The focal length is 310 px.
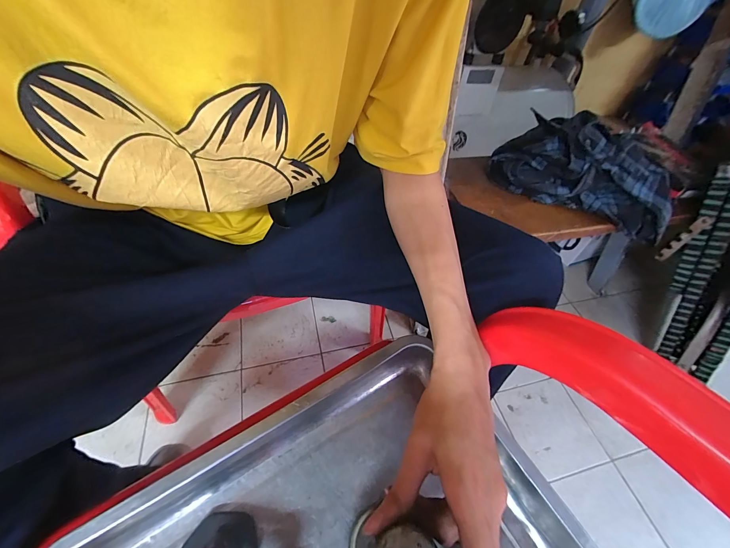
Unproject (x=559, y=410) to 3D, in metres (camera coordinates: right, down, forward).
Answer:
(0.494, 0.346, 0.780)

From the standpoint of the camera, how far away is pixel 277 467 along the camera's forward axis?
0.999 feet

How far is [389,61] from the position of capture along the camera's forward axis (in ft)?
0.87

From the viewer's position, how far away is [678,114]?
0.75 metres

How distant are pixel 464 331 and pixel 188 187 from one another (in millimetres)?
281

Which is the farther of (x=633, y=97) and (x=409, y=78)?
(x=633, y=97)

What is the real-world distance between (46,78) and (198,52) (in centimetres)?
8.8

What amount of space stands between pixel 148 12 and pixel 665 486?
1128mm

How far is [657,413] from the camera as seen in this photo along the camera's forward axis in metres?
0.20

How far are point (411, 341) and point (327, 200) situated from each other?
0.691 ft

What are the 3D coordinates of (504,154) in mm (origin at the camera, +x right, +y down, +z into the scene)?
(275, -235, 606)

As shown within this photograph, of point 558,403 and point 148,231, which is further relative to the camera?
point 558,403

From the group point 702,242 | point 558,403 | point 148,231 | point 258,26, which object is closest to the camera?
point 258,26

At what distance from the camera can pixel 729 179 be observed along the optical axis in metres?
0.55

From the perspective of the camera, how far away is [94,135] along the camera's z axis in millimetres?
212

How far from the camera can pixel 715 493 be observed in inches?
7.10

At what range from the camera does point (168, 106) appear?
0.616 ft

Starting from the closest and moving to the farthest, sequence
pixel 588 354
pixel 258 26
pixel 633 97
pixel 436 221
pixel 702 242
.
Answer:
pixel 258 26, pixel 588 354, pixel 436 221, pixel 702 242, pixel 633 97

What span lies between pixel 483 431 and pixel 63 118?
353 millimetres

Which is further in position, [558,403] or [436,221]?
[558,403]

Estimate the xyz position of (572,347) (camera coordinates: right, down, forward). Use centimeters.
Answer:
(15.8, 5.6, 23.4)

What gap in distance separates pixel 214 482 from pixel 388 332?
63.5 centimetres

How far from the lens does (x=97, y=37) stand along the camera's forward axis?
0.512ft
